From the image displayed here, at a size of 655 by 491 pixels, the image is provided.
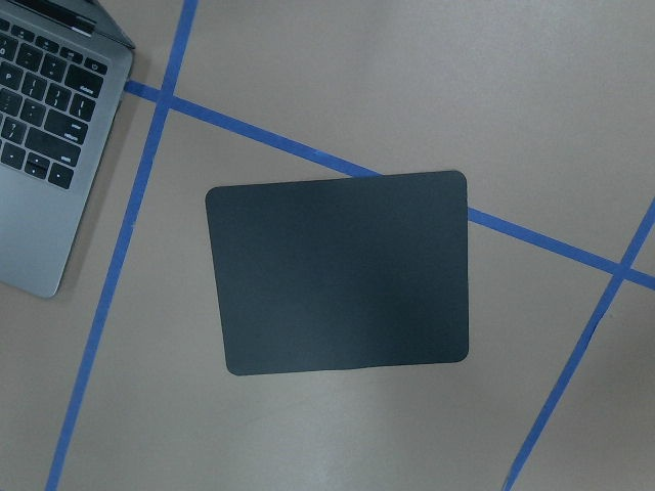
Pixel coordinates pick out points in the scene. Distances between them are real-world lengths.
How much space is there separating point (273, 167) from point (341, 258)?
0.301ft

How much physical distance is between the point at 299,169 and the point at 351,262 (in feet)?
0.29

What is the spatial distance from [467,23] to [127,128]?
27.1cm

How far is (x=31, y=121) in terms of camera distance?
359 millimetres

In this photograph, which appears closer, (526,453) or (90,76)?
(90,76)

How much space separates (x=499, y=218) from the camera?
0.38 metres

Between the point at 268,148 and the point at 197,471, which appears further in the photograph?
the point at 197,471

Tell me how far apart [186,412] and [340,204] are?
0.23m

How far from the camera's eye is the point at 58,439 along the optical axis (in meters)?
0.43

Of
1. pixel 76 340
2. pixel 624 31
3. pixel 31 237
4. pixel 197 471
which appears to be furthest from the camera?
pixel 197 471

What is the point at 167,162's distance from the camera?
1.226 feet

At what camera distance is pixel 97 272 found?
1.291ft

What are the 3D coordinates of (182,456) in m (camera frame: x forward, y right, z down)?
(0.431, -0.133, 0.195)

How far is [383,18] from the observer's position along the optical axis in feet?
1.15

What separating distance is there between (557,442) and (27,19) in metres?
0.56

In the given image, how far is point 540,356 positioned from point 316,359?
194 millimetres

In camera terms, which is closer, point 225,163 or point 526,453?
point 225,163

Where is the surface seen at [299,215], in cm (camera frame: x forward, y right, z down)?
(38.2, -2.3, -2.3)

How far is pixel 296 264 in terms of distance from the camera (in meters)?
0.39

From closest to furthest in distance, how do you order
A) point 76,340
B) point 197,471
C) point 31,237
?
point 31,237 < point 76,340 < point 197,471

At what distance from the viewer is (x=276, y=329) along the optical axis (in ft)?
1.32

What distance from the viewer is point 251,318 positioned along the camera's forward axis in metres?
0.40

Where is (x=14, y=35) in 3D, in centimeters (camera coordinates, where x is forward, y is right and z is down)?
(34.6, -23.1, -15.4)
